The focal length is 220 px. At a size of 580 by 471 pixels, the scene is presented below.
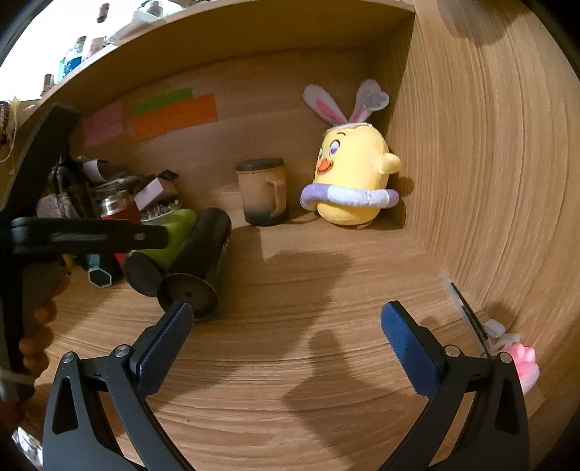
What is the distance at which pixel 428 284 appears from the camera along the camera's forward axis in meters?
0.219

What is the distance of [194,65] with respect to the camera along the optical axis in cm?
31.2

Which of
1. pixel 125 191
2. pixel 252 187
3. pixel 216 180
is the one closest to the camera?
pixel 125 191

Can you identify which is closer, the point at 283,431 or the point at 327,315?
the point at 283,431

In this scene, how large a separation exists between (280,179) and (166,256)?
223 millimetres

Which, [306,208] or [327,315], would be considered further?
[306,208]

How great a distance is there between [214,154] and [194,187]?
0.087 metres

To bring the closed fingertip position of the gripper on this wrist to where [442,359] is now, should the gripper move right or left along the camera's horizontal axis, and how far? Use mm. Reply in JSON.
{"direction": "right", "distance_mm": 55}

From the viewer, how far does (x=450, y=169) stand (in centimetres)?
20.3

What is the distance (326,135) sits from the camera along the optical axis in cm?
35.4

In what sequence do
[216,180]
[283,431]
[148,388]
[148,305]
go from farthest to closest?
[216,180] > [148,305] > [283,431] > [148,388]

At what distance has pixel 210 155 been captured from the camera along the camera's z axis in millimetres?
428

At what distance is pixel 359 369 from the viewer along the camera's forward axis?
0.146 m

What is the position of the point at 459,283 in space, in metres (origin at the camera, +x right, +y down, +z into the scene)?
(0.207, 0.051, 0.205)

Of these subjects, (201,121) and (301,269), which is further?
(201,121)

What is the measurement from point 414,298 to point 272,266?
0.180 metres

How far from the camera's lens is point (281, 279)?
26.7 centimetres

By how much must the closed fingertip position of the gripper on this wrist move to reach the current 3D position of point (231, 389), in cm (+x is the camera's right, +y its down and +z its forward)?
(-4.2, 7.7, 1.1)

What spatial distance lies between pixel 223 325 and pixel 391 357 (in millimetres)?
157

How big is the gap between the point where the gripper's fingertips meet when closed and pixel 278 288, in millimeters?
123

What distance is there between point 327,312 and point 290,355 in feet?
0.199

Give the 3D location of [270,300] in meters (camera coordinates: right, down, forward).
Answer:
(-0.017, 0.064, 0.232)

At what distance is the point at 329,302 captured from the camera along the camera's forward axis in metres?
0.222

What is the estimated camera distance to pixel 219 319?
0.211 m

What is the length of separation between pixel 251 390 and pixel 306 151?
1.391 ft

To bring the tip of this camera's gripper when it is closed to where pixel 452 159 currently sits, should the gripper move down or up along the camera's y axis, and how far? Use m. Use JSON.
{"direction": "up", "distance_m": 0.131}

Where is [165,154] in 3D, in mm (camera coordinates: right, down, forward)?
(-265, -189, 417)
